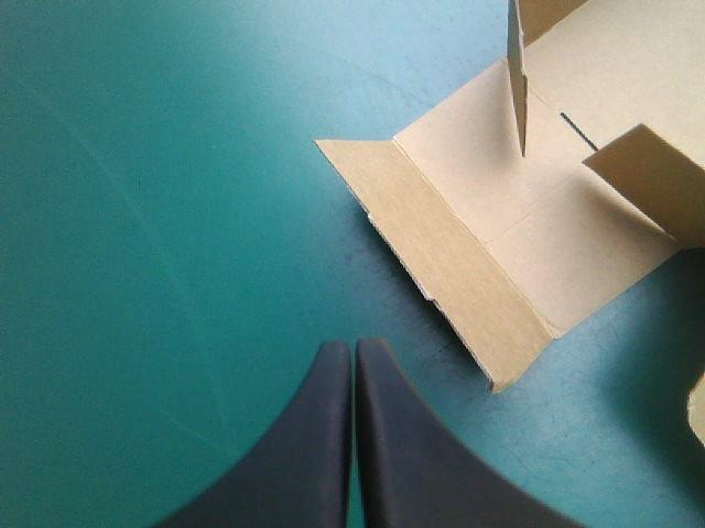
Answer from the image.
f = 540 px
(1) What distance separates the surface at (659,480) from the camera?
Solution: 0.330 metres
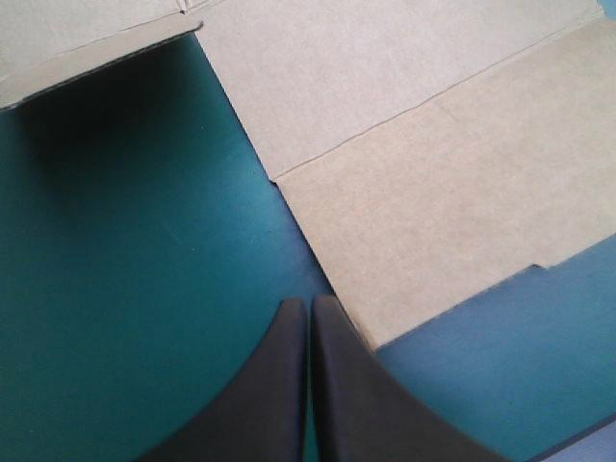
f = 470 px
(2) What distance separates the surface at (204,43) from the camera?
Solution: 0.233 metres
